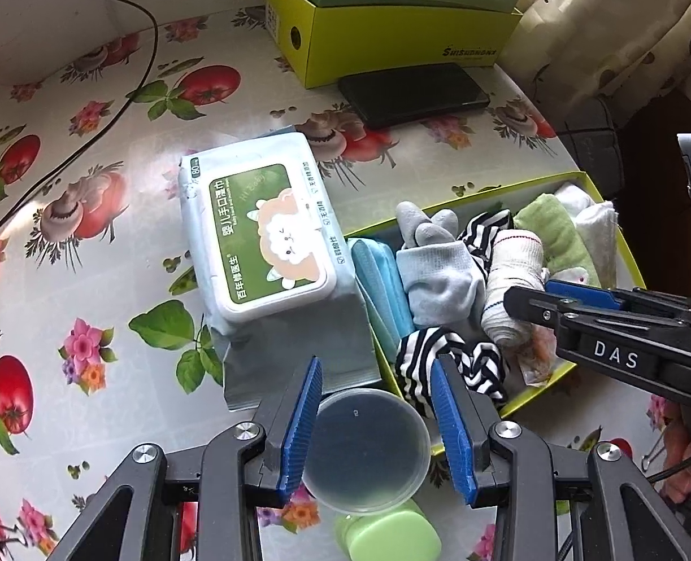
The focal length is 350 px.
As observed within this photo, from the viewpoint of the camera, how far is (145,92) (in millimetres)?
290

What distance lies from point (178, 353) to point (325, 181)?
17.7 cm

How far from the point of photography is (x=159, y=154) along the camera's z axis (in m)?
0.27

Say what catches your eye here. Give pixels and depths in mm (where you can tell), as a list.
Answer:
- clear plastic cup [367,451]
- flowered counter [93,152]: 259 mm
- green lid [392,547]: 145 mm

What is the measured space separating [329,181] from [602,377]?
31.4cm

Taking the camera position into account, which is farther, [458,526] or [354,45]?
[354,45]

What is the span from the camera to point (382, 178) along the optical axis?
0.29m

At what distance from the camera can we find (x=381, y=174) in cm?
28.9

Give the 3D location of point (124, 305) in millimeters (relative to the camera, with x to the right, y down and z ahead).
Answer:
(-168, 19, 223)

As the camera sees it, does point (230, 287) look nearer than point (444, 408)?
No

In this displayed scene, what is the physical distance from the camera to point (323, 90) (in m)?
0.32

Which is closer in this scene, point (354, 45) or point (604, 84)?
point (354, 45)

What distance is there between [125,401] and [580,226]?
36.9cm

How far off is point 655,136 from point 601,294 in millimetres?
848

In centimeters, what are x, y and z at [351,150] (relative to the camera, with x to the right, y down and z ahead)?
(0.4, -11.6, 29.4)

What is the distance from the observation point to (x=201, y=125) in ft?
0.93

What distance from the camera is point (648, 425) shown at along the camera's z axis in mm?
247

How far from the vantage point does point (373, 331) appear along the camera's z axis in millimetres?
214
